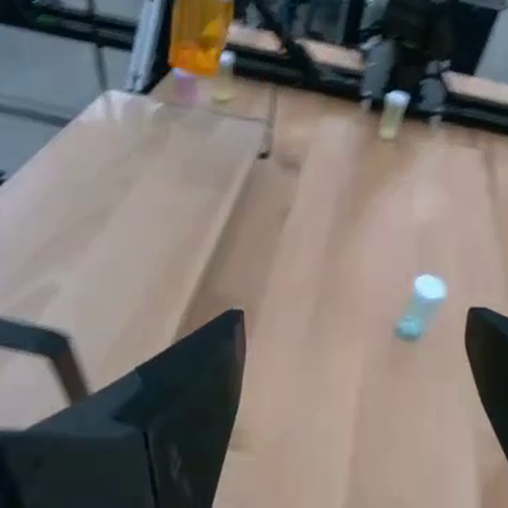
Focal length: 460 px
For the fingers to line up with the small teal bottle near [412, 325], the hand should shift 6.7 cm to the right.
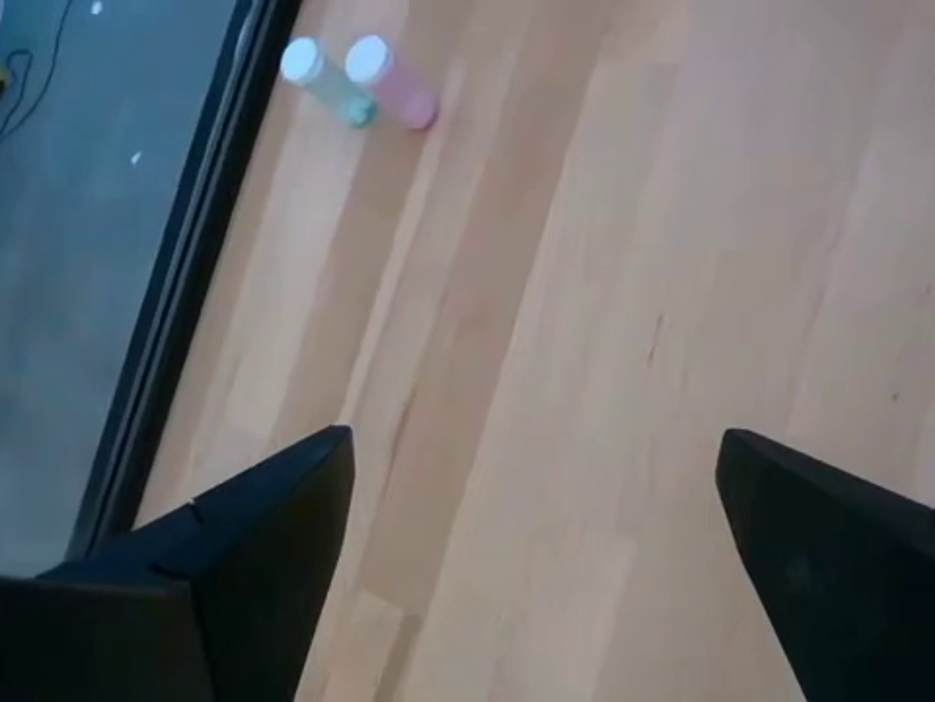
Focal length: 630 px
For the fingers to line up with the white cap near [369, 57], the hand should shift 6.9 cm to the left.
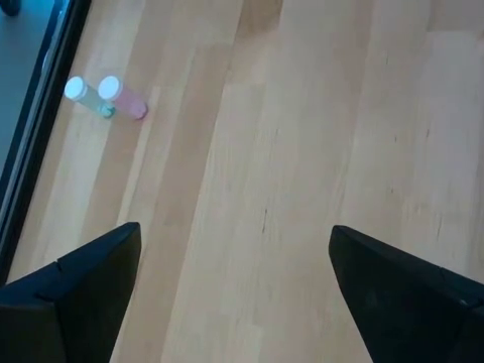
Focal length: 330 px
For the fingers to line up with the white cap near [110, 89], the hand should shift 11.3 cm to the left.
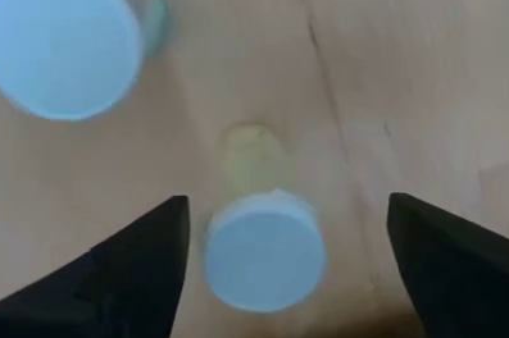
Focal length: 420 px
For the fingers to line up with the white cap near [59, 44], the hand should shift 4.2 cm to the left.
